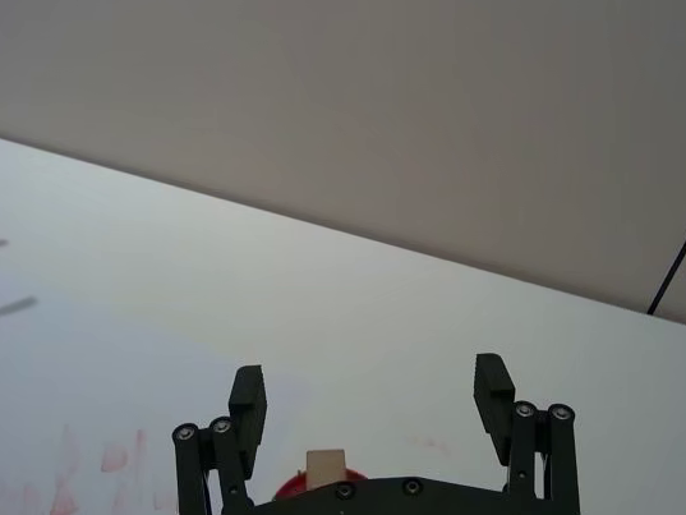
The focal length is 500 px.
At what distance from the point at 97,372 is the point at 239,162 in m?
0.23

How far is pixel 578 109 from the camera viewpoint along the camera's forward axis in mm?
338

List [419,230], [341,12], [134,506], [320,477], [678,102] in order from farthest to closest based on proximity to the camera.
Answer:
[419,230] → [341,12] → [678,102] → [134,506] → [320,477]

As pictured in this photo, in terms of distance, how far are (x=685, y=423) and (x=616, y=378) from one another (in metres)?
0.05

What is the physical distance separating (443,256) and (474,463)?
0.20m

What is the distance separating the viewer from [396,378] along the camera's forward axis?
0.34m

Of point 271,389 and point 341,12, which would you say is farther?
point 341,12

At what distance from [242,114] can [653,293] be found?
37.6 cm

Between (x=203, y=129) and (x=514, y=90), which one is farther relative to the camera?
(x=203, y=129)

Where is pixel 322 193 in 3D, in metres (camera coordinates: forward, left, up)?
(0.463, 0.019, 0.059)

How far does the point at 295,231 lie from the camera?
1.520 ft

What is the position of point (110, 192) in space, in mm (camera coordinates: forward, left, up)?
(490, 225, 63)

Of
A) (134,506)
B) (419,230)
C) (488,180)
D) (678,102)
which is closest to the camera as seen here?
(134,506)

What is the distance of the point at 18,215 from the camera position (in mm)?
447

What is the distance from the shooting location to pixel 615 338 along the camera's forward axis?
378mm

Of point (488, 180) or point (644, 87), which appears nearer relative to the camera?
point (644, 87)

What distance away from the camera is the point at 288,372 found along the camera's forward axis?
33.5 cm

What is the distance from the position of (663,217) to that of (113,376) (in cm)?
39.2

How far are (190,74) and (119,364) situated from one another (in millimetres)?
257

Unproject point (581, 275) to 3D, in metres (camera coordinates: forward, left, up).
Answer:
(0.411, -0.198, -0.015)

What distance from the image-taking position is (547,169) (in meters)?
0.37

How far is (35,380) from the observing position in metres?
0.31

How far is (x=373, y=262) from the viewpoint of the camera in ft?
1.42
